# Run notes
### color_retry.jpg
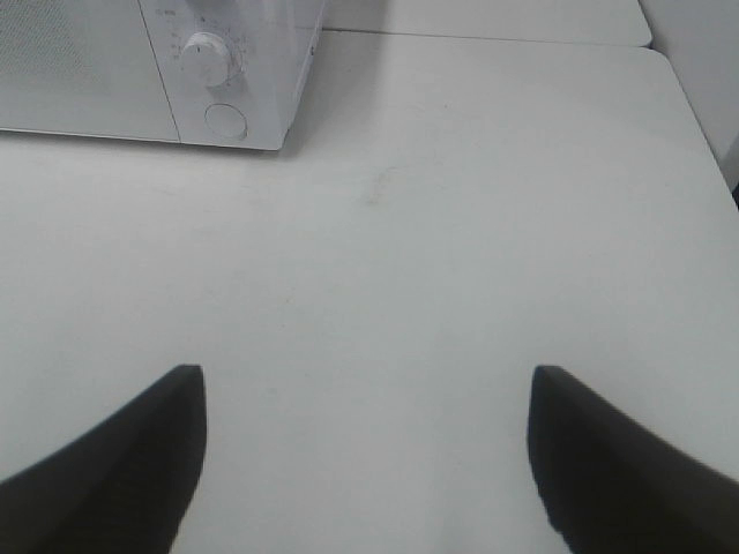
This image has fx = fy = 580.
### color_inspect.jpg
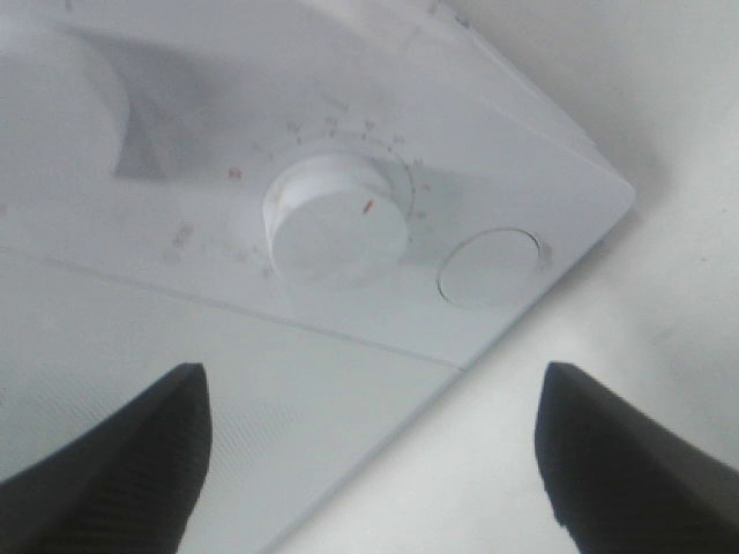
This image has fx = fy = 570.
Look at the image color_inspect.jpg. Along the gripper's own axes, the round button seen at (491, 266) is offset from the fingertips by 4 cm right, 0 cm up and 7 cm forward.
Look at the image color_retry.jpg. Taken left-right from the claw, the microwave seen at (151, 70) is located 17 cm left.
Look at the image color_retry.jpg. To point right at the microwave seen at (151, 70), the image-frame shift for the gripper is up.
